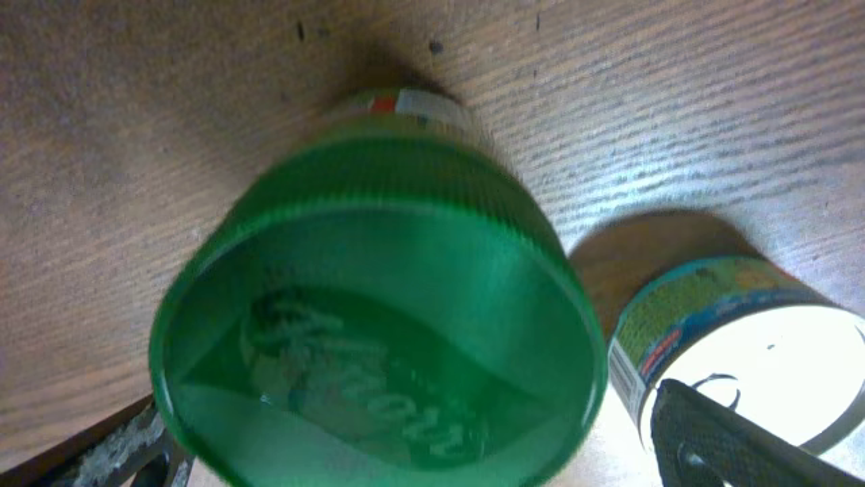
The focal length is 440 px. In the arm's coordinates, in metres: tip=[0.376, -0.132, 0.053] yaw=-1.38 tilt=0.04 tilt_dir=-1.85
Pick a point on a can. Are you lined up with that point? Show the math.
Can: at (727, 329)
Going straight down, the gripper lands at: (422, 266)
Error right in the picture ≈ 0.087 m
Error up in the picture ≈ -0.004 m
Picture right, in the arm's axes = (cos(yaw), sin(yaw)) = (cos(-1.38), sin(-1.38)) = (0.190, -0.982)
Picture up, in the arm's axes = (-sin(yaw), cos(yaw)) = (0.982, 0.190)
Move = error right × picture right + error up × picture up = 0.087 × (0.190, -0.982) + (-0.004) × (0.982, 0.190) = (0.013, -0.086) m
New position = tip + move = (0.376, -0.132) + (0.013, -0.086) = (0.389, -0.218) m
Length of the move = √(0.013² + (-0.086)²) = 0.087 m
Lined up (within 0.02 m)? 0.087 ≥ 0.02, so no
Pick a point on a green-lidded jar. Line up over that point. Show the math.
Green-lidded jar: at (380, 356)
Going straight down, the gripper lands at: (422, 266)
Error right in the picture ≈ -0.007 m
Error up in the picture ≈ 0.032 m, ignoring height (the point only appears below the landing spot because of the viewpoint)
Picture right, in the arm's axes = (cos(yaw), sin(yaw)) = (cos(-1.38), sin(-1.38)) = (0.190, -0.982)
Picture up, in the arm's axes = (-sin(yaw), cos(yaw)) = (0.982, 0.190)
Move = error right × picture right + error up × picture up = -0.007 × (0.190, -0.982) + 0.032 × (0.982, 0.190) = (0.030, 0.013) m
New position = tip + move = (0.376, -0.132) + (0.030, 0.013) = (0.406, -0.119) m
Length of the move = √(0.030² + 0.013²) = 0.033 m
Lined up already (within 0.02 m)? 0.033 ≥ 0.02, so no
